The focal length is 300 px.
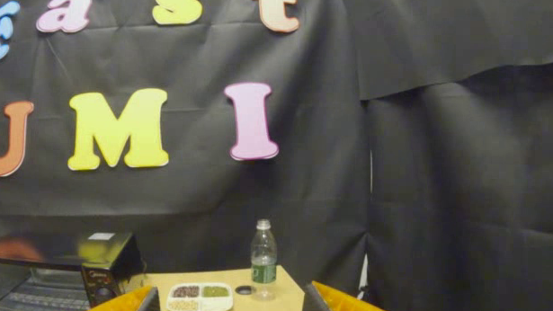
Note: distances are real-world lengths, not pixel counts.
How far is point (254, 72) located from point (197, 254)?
76.0cm

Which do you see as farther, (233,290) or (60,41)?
(60,41)

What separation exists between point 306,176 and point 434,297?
25.45 inches

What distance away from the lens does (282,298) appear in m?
0.618

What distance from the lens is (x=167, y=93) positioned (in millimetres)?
936

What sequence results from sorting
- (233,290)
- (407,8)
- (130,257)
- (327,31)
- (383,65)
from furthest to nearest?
1. (327,31)
2. (383,65)
3. (407,8)
4. (233,290)
5. (130,257)

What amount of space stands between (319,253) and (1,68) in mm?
1478

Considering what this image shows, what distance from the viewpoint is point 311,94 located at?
107.2 centimetres

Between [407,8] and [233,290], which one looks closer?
[233,290]

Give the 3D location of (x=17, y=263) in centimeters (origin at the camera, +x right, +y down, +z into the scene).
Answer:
(-45.8, 21.6, 32.7)

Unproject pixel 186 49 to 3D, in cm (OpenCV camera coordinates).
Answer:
(-31.4, -45.0, 97.1)

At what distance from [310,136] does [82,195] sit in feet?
2.744

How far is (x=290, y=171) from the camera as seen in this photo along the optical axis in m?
1.024

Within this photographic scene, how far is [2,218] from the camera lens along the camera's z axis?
66.0 cm

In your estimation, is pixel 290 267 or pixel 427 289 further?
pixel 290 267

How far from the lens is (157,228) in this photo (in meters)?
0.860

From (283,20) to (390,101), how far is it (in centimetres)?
56.7

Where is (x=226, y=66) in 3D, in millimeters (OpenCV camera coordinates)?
(-172, -368, 1002)

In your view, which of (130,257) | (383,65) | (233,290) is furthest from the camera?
(383,65)

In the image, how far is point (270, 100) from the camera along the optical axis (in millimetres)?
1018

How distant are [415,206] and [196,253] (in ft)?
2.398

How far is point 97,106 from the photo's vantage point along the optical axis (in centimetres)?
85.2

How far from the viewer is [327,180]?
3.388 ft
